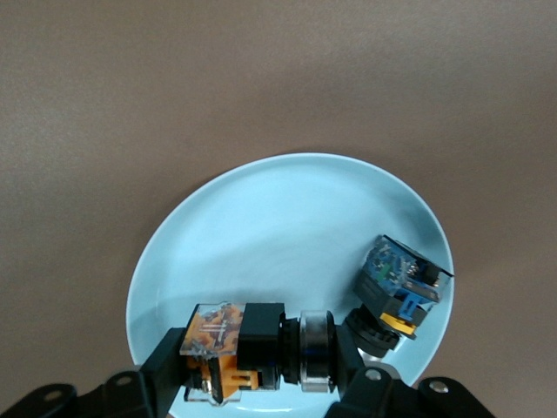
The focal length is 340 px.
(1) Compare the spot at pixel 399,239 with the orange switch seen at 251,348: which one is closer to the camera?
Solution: the orange switch seen at 251,348
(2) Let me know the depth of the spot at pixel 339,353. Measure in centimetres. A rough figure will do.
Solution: around 13 cm
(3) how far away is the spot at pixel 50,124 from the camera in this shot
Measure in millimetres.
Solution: around 158 mm
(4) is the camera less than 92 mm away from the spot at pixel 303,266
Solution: no
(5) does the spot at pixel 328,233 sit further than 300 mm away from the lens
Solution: no
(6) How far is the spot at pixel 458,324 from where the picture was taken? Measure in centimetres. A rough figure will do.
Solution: around 23 cm
